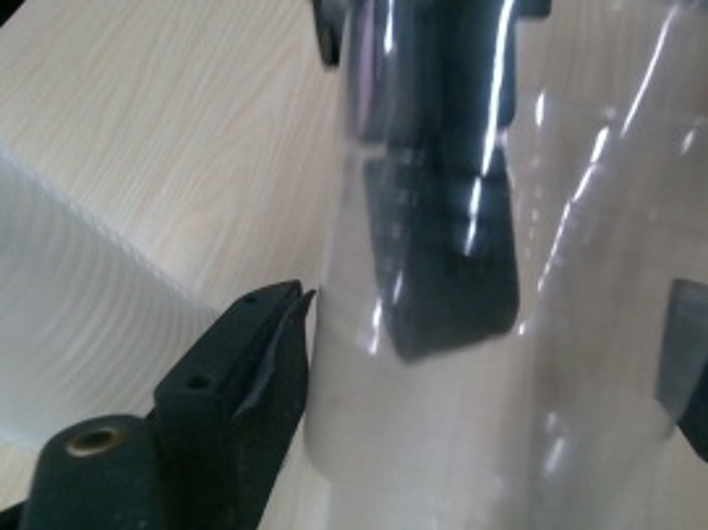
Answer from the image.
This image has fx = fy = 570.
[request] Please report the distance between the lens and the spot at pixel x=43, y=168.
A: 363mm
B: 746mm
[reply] A
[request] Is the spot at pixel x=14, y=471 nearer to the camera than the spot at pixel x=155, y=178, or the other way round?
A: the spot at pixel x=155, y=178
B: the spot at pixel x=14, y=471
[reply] B
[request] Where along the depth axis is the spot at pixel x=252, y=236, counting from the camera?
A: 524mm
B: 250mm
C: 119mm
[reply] B
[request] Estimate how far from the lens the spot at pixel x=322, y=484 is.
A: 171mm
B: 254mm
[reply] A
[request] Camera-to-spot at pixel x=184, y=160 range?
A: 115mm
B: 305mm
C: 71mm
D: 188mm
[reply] B
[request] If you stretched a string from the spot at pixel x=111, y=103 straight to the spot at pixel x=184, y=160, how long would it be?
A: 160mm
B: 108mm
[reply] B
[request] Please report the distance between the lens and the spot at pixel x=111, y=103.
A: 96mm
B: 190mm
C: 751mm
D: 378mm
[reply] D
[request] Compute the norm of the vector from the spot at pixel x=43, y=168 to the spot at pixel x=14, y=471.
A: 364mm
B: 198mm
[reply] B
